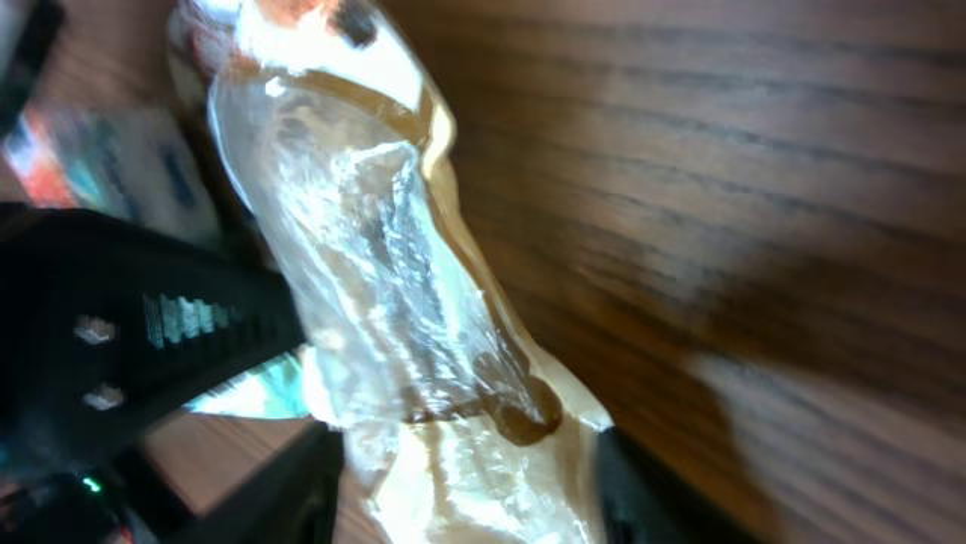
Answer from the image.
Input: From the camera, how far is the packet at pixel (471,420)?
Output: 12 centimeters
